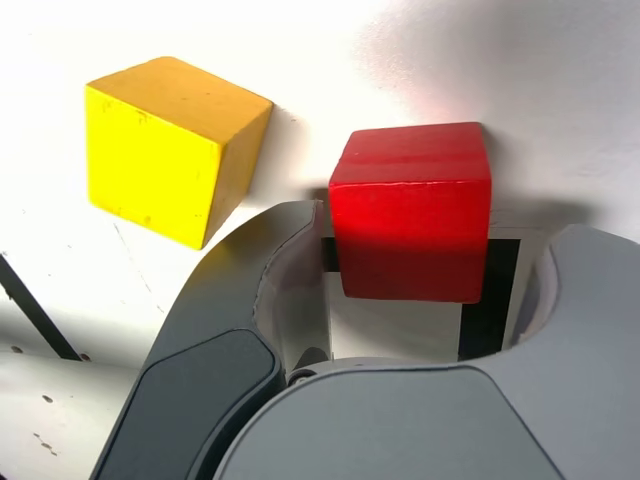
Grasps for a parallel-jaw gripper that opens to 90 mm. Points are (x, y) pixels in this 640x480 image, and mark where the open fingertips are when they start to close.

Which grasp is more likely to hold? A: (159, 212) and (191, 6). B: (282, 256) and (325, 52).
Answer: A

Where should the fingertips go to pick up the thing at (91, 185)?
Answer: [[90, 77], [299, 199]]

